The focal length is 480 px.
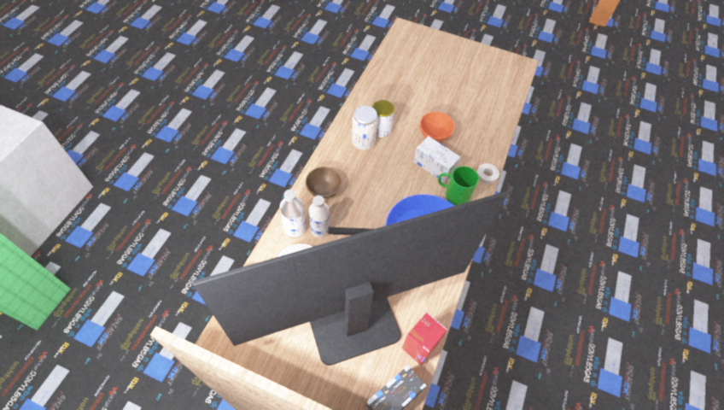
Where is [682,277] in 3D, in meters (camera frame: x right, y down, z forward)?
(1.489, 0.335, 2.214)

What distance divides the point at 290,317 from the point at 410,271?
286 millimetres

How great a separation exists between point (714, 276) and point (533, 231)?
2.763 feet

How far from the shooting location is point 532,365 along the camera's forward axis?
6.471 ft

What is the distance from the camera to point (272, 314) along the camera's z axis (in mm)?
1011

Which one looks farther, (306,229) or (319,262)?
(306,229)

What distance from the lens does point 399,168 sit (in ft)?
5.086

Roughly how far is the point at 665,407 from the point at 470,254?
1.425 m

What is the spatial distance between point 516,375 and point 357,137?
119.5cm

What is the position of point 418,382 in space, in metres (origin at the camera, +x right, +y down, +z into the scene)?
(0.134, 0.419, 1.128)

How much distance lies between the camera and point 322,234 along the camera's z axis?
138.8cm

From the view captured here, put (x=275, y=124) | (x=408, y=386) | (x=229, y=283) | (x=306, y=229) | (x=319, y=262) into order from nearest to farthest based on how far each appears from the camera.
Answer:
(x=229, y=283) < (x=319, y=262) < (x=408, y=386) < (x=306, y=229) < (x=275, y=124)

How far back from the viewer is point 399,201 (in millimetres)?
1484

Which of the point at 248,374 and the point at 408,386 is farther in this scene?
the point at 408,386

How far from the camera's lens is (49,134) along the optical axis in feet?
6.531

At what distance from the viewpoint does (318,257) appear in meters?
0.855

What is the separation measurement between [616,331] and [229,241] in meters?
1.768

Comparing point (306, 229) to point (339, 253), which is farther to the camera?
point (306, 229)

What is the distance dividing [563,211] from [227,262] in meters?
1.648

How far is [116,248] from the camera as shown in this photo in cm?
217.2

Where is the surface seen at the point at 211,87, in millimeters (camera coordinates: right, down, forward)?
(-862, -672, 2727)

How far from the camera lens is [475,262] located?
2.210 m

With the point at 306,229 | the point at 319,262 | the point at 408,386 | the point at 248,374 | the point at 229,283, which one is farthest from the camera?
the point at 306,229
